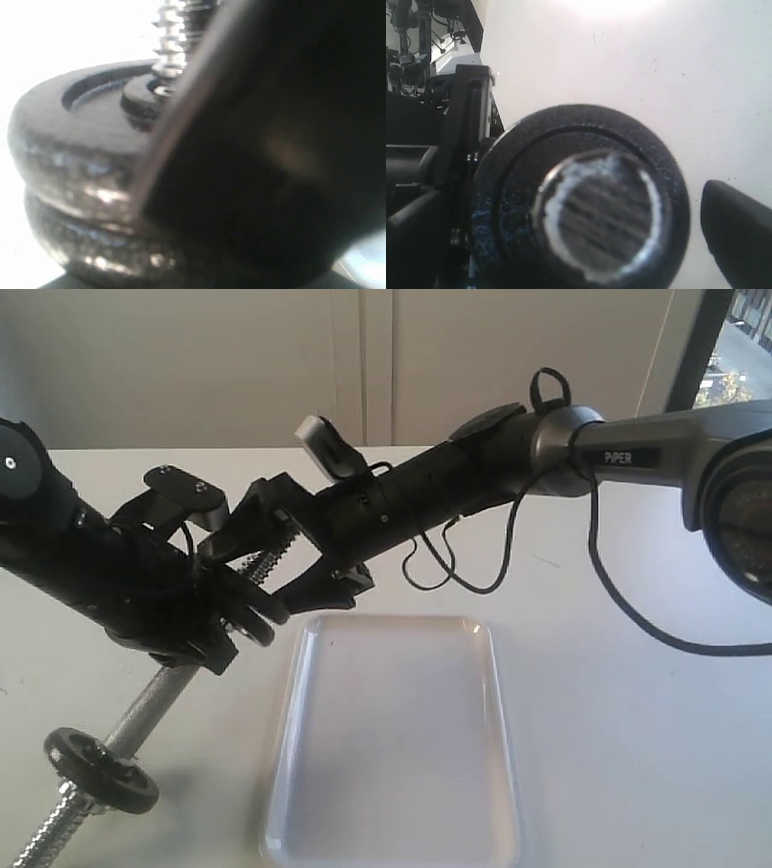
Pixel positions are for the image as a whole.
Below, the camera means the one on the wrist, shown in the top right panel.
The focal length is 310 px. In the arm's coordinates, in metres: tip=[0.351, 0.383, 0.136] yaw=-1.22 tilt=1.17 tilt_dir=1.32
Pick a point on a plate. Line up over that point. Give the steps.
Plate: at (504, 211)
Spot straight below the gripper: (759, 219)
Error right in the image ≈ 0.014 m (as if seen from straight overhead; perspective puts the point's pixel left of the landing spot)
Error up in the image ≈ 0.006 m
Image right, in the arm's axes = (cos(yaw), sin(yaw)) = (cos(-1.22), sin(-1.22)) = (0.344, -0.939)
Image up, in the arm's axes = (-sin(yaw), cos(yaw)) = (0.939, 0.344)
Move = error right × image right + error up × image up = 0.014 × (0.344, -0.939) + 0.006 × (0.939, 0.344) = (0.010, -0.011) m
Goal = tip + move = (0.351, 0.383) + (0.010, -0.011) = (0.361, 0.372) m
Length of the move = √(0.010² + (-0.011)²) = 0.015 m
Lined up before moving (within 0.02 m)? 0.015 < 0.02, so yes
